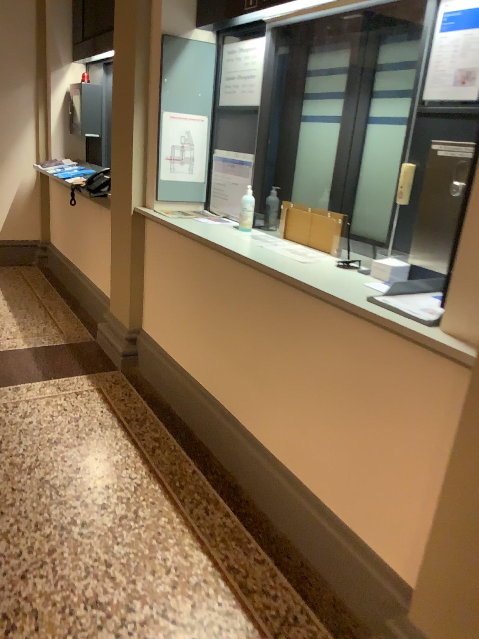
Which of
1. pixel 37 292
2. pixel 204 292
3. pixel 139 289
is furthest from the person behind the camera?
pixel 37 292

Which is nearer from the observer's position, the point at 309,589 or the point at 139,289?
the point at 309,589

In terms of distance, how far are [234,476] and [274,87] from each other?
6.17 ft

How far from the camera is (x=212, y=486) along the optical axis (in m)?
2.26

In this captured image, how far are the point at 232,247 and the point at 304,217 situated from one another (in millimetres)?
357

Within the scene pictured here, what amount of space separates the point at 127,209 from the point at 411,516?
2298mm

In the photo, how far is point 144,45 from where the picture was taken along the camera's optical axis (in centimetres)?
288

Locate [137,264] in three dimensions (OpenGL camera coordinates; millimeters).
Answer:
(-610, 288, -3176)

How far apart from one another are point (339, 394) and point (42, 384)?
6.36ft

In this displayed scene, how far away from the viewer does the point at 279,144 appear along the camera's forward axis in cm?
270

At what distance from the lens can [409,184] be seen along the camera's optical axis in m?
1.80

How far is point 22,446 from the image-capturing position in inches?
95.1

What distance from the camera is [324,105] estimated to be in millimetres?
2408

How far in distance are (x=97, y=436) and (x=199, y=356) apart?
625 millimetres

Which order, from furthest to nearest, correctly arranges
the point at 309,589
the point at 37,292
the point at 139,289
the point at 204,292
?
the point at 37,292 > the point at 139,289 > the point at 204,292 > the point at 309,589

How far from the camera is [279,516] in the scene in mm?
2012

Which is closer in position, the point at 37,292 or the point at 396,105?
the point at 396,105

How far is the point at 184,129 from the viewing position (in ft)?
9.56

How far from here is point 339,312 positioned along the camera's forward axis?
1.69m

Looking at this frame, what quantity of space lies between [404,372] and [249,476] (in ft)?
3.19

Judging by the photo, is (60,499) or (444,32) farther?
(60,499)

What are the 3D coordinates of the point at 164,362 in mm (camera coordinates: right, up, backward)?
(-416, -278, -2969)

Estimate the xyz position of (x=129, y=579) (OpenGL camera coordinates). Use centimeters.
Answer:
(-36, -89, -175)
